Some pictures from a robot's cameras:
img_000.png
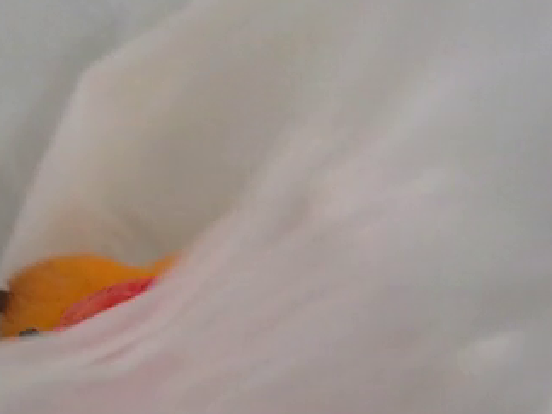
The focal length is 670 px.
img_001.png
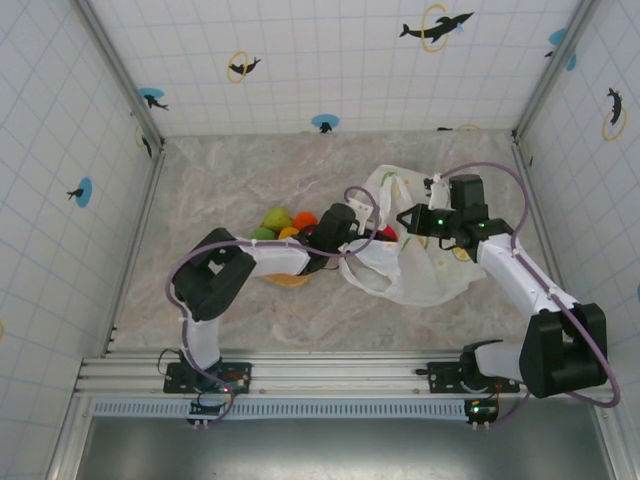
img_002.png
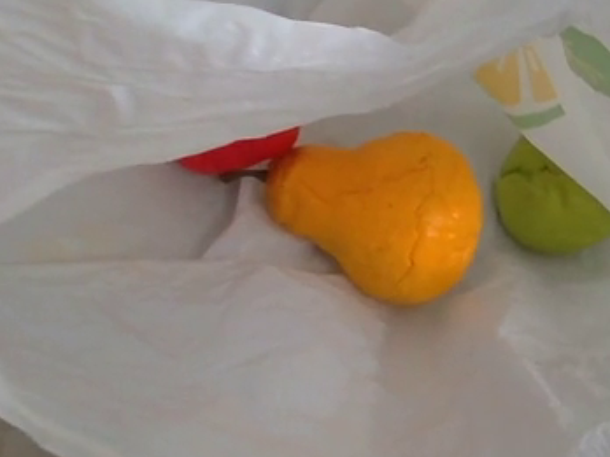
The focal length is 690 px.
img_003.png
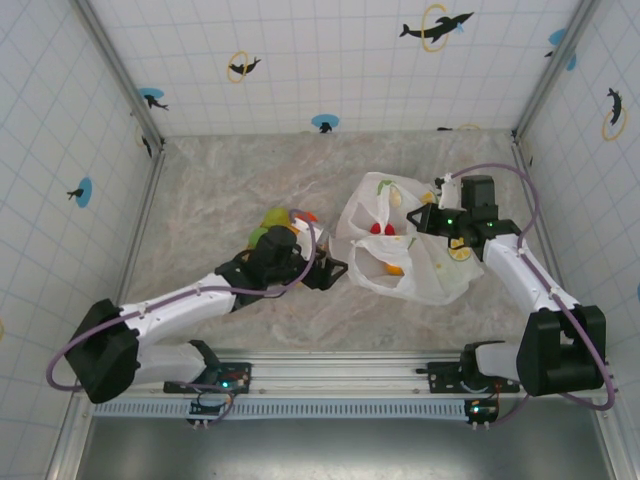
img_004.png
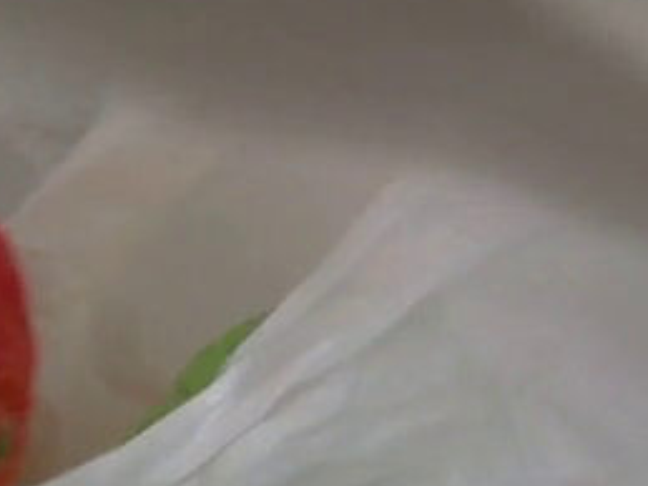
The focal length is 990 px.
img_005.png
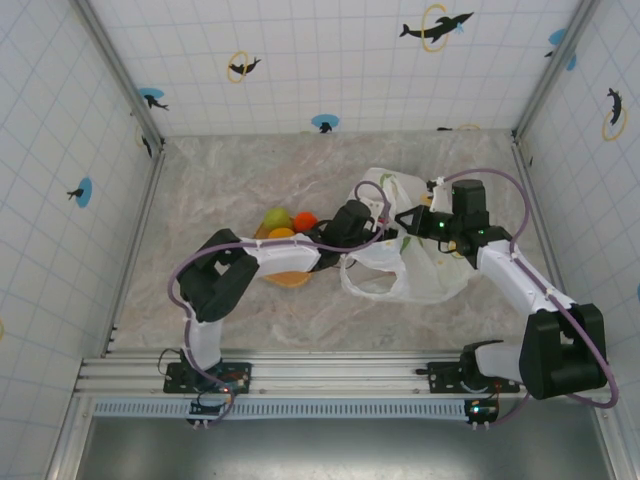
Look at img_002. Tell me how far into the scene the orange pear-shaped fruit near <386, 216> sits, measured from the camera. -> Roughly 267mm
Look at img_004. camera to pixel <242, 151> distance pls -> Roughly 219mm
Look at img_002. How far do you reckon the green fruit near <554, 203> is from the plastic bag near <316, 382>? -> Roughly 146mm
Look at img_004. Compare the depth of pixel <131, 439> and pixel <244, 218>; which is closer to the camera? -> Pixel <131, 439>
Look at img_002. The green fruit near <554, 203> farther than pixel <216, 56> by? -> Roughly 148mm
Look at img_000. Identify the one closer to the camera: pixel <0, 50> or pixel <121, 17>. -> Pixel <0, 50>
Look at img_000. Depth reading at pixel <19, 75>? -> Roughly 218mm
